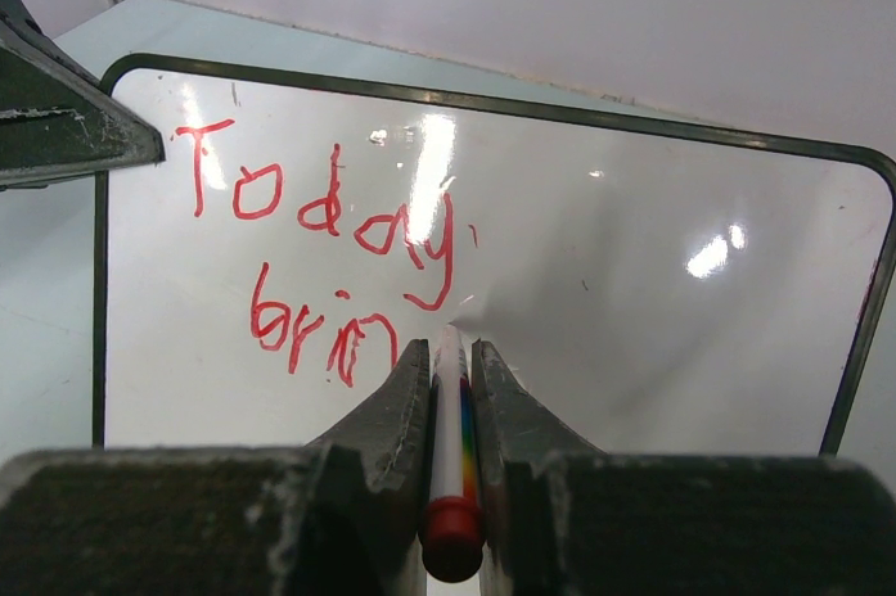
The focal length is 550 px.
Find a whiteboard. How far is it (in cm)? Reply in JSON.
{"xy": [661, 254], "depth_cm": 19.5}
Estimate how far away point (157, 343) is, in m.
0.23
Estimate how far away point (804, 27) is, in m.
0.43
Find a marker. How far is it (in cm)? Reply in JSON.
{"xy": [453, 534], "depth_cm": 7.0}
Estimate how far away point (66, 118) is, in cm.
21.0
